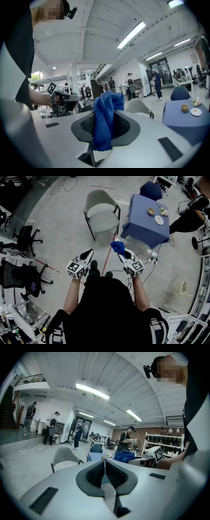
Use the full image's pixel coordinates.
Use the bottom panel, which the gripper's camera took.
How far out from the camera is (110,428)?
218.11 inches

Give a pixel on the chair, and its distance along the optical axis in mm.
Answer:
(64, 458), 737 mm

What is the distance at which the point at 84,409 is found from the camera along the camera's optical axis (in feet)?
12.074

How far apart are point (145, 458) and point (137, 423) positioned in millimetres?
4477

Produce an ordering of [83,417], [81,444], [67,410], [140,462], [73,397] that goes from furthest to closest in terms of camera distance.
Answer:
[83,417] → [81,444] → [67,410] → [73,397] → [140,462]

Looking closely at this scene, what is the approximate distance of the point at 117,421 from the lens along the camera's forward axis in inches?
191.02

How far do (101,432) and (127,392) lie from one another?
413.6 cm

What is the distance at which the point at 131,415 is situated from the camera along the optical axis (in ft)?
7.568

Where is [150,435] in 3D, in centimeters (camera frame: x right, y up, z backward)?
(284.5, -2.6, -245.9)

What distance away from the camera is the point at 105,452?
151.56 inches

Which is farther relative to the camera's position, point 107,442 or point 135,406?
point 107,442

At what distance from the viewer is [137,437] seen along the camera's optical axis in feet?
12.157

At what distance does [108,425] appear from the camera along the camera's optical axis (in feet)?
17.248

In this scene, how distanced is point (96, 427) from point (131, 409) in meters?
3.530

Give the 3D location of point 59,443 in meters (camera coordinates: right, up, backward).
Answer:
(-2.885, -0.558, -2.540)

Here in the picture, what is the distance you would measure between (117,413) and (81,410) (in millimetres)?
2995

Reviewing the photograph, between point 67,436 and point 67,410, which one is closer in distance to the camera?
point 67,410

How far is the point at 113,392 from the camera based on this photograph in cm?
165.4
